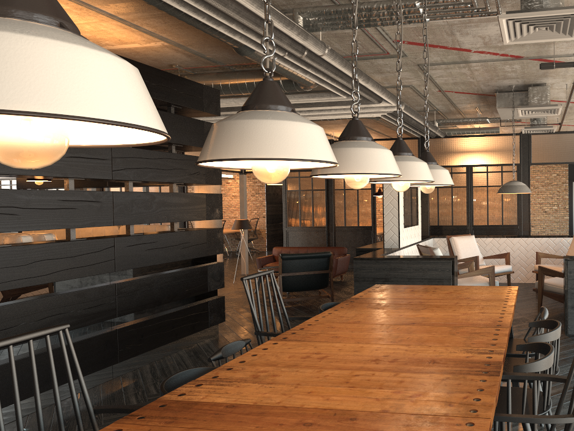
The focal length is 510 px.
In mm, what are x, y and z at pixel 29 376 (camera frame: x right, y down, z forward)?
(-1694, 1117, 4247)

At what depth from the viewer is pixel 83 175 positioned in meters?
4.65

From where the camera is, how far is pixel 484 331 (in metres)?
2.40

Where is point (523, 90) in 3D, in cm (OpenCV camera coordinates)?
(341, -187, 693)

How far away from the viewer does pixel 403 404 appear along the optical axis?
64.1 inches

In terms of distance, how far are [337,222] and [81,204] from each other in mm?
7505

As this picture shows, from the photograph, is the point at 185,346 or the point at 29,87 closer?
the point at 29,87

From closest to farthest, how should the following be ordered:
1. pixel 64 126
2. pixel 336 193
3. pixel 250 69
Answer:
1. pixel 64 126
2. pixel 250 69
3. pixel 336 193

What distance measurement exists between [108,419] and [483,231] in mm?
8084

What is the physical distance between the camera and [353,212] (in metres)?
11.5

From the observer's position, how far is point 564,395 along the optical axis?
184 centimetres

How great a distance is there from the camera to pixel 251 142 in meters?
1.28

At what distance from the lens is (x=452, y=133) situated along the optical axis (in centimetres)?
1004

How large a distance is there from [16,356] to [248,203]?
1283 centimetres

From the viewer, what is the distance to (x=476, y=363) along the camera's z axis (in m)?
1.94

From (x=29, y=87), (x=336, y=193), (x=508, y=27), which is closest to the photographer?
(x=29, y=87)

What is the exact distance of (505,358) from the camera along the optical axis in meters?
2.92

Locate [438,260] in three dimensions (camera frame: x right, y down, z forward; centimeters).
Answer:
(163, 51, 545)

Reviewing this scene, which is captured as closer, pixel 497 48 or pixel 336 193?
pixel 497 48

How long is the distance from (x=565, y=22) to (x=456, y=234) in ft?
24.8

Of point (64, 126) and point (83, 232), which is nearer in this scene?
point (64, 126)

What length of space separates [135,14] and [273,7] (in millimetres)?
1802

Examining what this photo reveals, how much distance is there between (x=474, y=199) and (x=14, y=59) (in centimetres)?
1036
